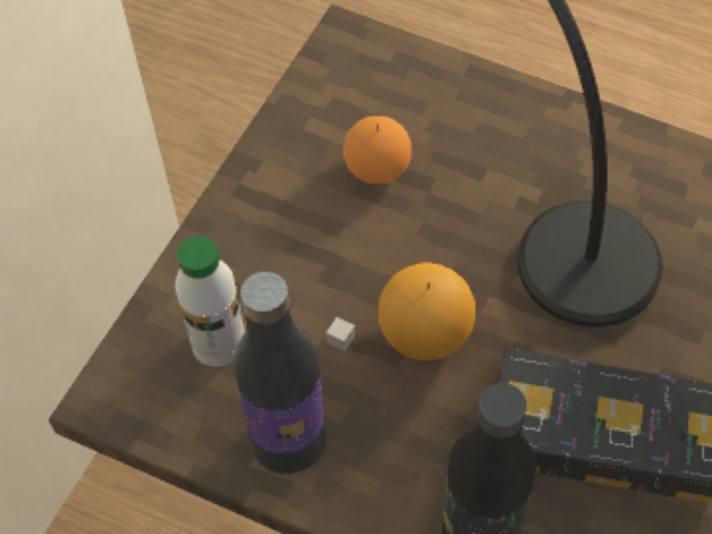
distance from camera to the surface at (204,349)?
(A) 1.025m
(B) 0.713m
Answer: A
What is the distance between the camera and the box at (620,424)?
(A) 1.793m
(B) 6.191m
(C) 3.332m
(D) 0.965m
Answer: D
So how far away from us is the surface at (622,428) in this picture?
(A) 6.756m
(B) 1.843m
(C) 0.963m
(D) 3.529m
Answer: C
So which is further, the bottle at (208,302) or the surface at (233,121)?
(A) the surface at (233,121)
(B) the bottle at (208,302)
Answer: A
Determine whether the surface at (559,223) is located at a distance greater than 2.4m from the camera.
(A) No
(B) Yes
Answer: A
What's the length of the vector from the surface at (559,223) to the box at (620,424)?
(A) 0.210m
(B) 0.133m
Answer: A
